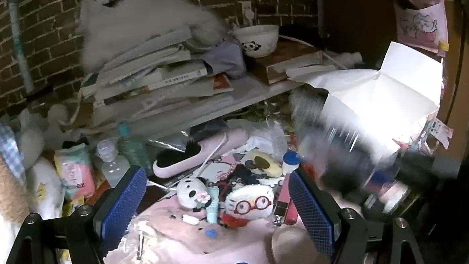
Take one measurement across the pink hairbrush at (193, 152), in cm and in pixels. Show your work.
Real span ≈ 19.5 cm
Edges: (153, 169), (246, 131)
Span in the image = √((246 − 153)² + (169 − 131)²) = 100 px
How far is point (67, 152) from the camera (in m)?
0.29
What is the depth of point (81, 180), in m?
0.30
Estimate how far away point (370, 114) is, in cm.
34.4
